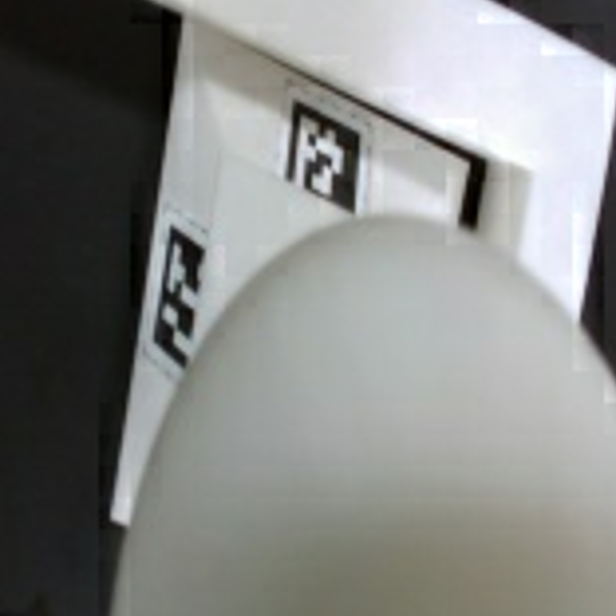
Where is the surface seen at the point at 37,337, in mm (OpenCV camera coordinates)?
(-82, 5, 187)

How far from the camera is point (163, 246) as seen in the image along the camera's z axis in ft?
0.587

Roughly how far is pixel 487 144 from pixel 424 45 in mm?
23

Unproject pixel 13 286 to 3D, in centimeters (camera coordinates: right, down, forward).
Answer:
(-8.8, -0.4, 18.5)

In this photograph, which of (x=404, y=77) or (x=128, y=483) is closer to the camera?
(x=404, y=77)

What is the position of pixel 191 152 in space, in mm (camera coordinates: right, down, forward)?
(-32, -24, 174)

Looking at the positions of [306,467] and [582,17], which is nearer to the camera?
[306,467]

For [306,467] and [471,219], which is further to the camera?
[471,219]

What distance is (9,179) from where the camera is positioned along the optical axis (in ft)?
0.596

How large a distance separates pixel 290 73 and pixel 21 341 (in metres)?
0.092

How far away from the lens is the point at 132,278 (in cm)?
18.8

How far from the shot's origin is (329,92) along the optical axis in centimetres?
17.8

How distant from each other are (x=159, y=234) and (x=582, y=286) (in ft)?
0.390

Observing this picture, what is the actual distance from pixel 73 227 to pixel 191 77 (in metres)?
0.045

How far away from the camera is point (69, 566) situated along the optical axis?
0.194 metres

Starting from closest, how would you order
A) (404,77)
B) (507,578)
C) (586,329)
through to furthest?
(507,578)
(404,77)
(586,329)

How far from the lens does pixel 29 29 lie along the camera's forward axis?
0.586 feet

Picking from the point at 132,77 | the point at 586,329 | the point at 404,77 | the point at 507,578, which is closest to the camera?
the point at 507,578

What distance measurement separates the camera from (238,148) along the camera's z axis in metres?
0.171

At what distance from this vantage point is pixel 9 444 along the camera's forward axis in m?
0.189

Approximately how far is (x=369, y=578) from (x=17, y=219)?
0.506 feet

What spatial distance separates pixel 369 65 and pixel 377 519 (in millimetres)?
109

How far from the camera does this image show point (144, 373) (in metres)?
0.182
